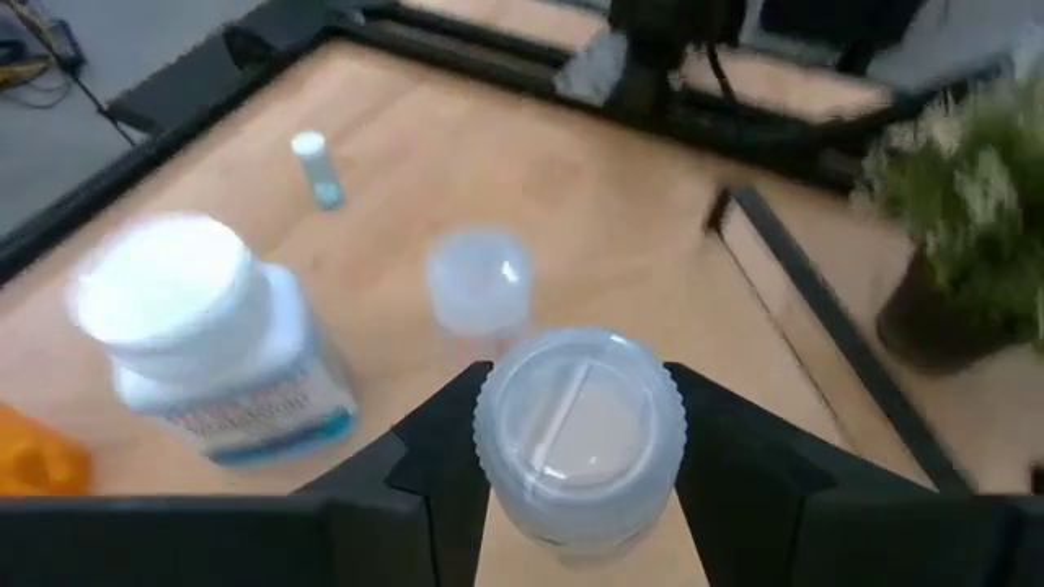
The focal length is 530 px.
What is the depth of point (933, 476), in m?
0.153
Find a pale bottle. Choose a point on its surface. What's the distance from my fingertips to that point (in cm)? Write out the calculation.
Where the fingertips would meet: at (574, 390), depth ≈ 11.0 cm
Pale bottle: at (579, 428), depth ≈ 8.5 cm
Ahead = object depth - fingertip depth = 8.5 - 11.0 = -2.5 cm
Right of the fingertips ≈ -0.1 cm
Down from the fingertips ≈ 0.2 cm
Total distance = √(ahead² + right² + down²) = √((-2.5)² + (-0.1)² + 0.2²) = 2.5 cm
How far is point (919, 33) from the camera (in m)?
2.151
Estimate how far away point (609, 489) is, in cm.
8.0
